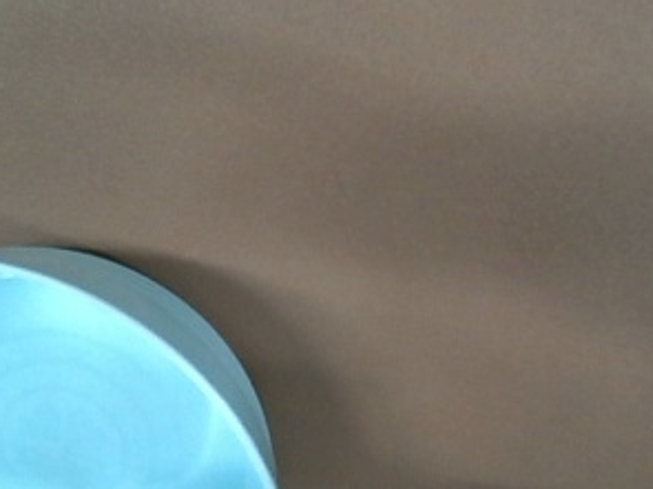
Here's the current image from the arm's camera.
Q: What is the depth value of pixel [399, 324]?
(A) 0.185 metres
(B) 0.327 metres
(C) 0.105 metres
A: A
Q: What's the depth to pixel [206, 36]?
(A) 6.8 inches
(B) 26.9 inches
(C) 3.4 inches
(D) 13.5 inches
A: A
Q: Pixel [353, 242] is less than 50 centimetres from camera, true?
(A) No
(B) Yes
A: B
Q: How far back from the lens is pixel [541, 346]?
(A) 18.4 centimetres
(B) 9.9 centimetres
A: A
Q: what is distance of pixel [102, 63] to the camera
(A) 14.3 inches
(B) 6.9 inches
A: B
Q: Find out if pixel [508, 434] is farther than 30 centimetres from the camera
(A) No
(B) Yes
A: A
